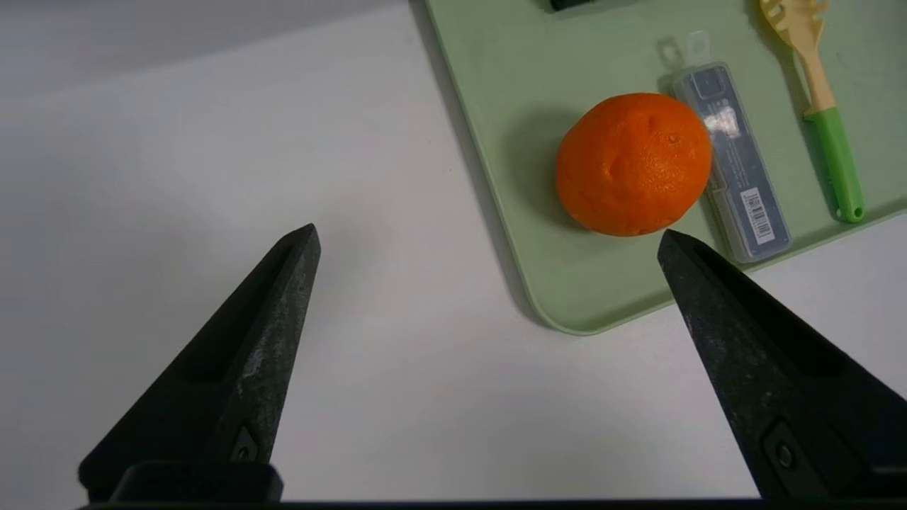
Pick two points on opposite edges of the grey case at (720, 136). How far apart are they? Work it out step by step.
Physical size ≈ 12.5 cm
Opposite edges: (695, 67), (766, 258)
Size in pixels = √((766 - 695)² + (258 - 67)²) = 204 px
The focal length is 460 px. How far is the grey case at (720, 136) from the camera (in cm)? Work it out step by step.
Distance = focal length × physical size / size in pixels = 460 × 12.5 / 204 = 28.2 cm
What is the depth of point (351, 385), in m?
0.254
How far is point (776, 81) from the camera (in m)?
0.303
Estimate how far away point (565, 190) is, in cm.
24.3
